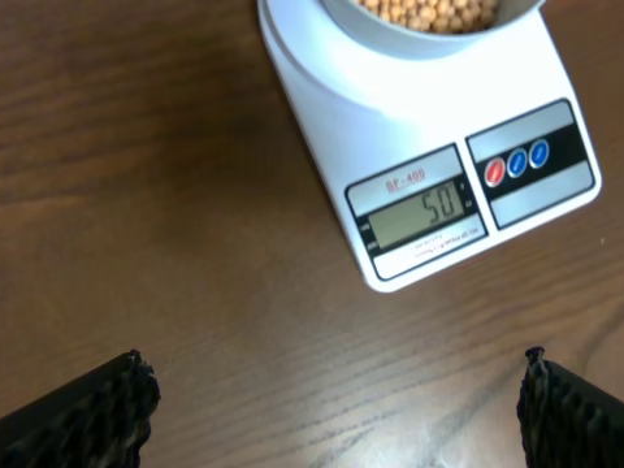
Q1. Is it an upward or downward move in the gripper's image to point at the bowl at (388, 38)? Use a full sentence.
A1. To line up on the bowl at (388, 38), the camera view shows the gripper should go up.

Q2. What's the sideways correction so the jaws line up with the scale at (449, 142)? Roughly is fine. Use a full sentence.
A2. I need to move sideways to line up with the scale at (449, 142), and the move is 59 millimeters right.

Q3. Say whether the arm needs to shift left or right to align with the bowl at (388, 38). Use a full sentence.
A3. Aligning the TCP with the bowl at (388, 38) requires a shift to the right.

Q4. how much further forward from the fingertips to the scale at (449, 142)
Roughly is fine. Use a full sentence.
A4. Only counting the approach direction, the scale at (449, 142) is forward of the fingertip plane by 157 millimeters.

Q5. What forward distance along the tool axis separates the fingertips from the bowl at (388, 38)? Roughly is fine. Use a full sentence.
A5. The along-axis distance from the fingertips to the bowl at (388, 38) works out to 120 millimeters.

Q6. Based on the wrist camera, what up or down move of the end effector aligns it with the scale at (449, 142)? Roughly is fine. Use a full sentence.
A6. Aligning the fingers with the scale at (449, 142), as seen in the wrist camera, takes a vertical move of 16 millimeters up.

